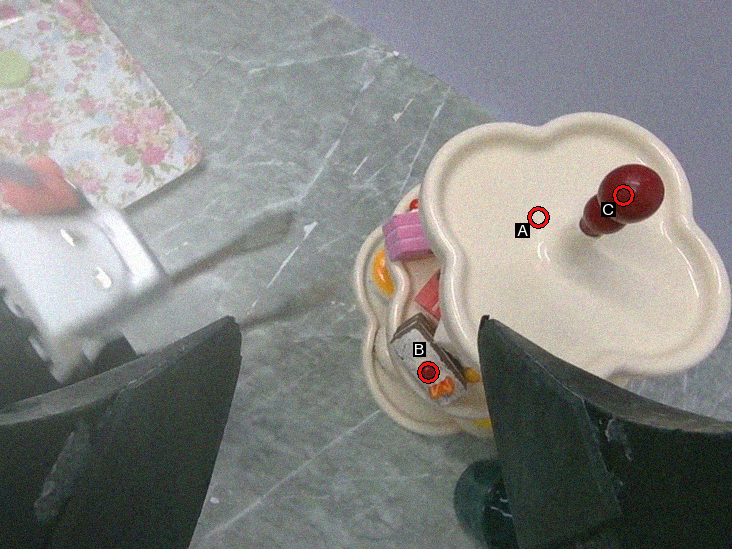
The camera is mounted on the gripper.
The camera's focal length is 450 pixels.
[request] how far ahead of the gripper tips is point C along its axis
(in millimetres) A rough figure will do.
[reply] 88 millimeters from the fingertips.
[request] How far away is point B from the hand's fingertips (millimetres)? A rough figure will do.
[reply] The fingertips are 188 millimeters from point B.
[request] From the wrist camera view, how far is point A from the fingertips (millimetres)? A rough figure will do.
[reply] The gap is 191 millimeters.
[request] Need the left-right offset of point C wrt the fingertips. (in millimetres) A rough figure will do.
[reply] Approximately 126 millimeters right.
